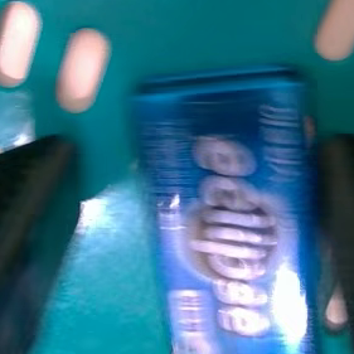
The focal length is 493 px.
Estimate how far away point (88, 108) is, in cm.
12.5
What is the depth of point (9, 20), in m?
0.118
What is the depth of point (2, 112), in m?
0.125
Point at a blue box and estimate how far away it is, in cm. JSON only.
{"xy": [231, 227], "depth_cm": 12.0}
